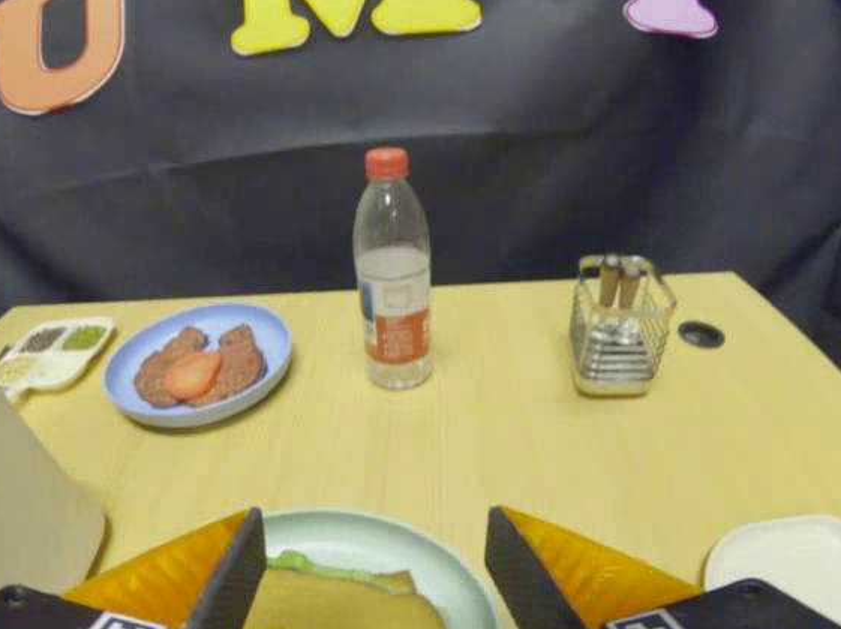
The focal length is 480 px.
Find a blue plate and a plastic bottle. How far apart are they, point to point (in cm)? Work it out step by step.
Blue plate: at (215, 319), depth ≈ 57.0 cm
Plastic bottle: at (387, 229), depth ≈ 37.4 cm
Difference in the image plane ≈ 22.5 cm
Depth difference = 57.0 - 37.4 = 19.6 cm
Distance = √(difference in the image plane² + depth difference²) = √(22.5² + 19.6²) = 29.8 cm
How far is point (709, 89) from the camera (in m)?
0.556
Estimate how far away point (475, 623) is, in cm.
20.1
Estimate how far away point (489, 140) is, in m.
0.648
